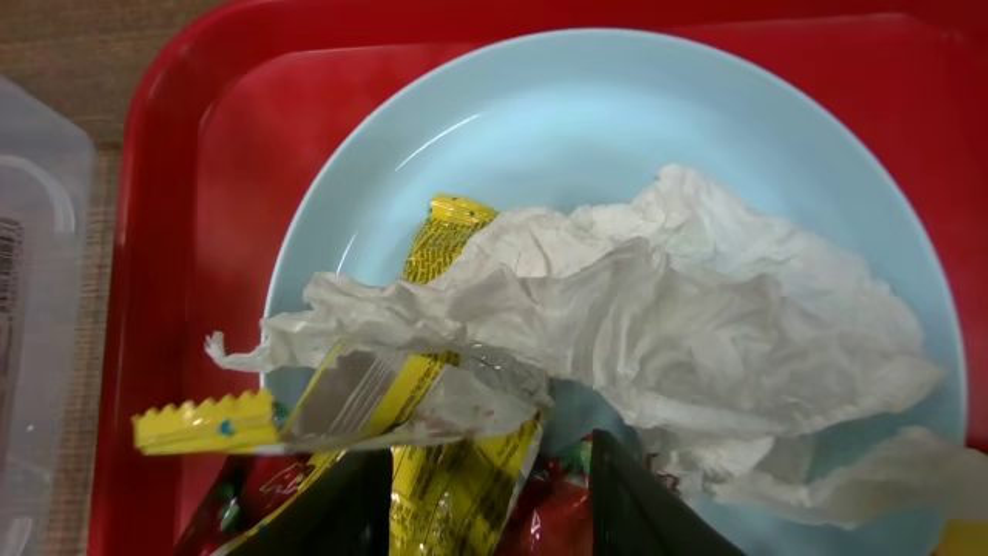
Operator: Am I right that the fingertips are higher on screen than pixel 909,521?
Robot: yes
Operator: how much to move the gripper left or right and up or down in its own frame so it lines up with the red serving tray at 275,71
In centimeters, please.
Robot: left 7.6 centimeters and up 6.1 centimeters
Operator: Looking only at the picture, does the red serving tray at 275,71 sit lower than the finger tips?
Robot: no
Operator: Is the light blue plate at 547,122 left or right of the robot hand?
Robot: right
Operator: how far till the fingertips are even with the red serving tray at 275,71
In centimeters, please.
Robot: 11.7 centimeters
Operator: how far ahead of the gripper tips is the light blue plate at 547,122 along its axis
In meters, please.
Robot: 0.096 meters
